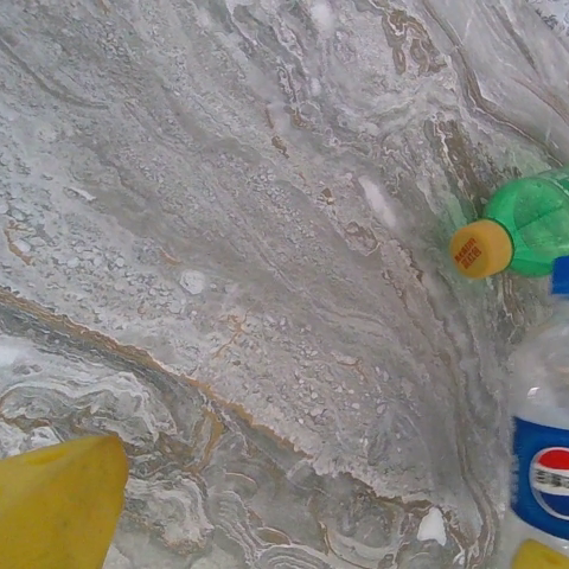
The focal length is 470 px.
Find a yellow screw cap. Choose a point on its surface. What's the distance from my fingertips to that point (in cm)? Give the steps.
Where the fingertips would meet: at (356, 460), depth ≈ 9.3 cm
Yellow screw cap: at (481, 245), depth ≈ 24.3 cm
Forward = object depth − fingertip depth = 24.3 − 9.3 = 15.0 cm
Right of the fingertips ≈ 6.8 cm
Down from the fingertips ≈ -5.6 cm
Distance = √(forward² + right² + down²) = √(15.0² + 6.8² + (-5.6)²) = 17.4 cm
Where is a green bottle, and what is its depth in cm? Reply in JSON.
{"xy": [552, 213], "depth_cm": 26.0}
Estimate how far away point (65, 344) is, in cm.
16.7
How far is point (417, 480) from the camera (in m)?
0.246
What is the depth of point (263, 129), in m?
0.228
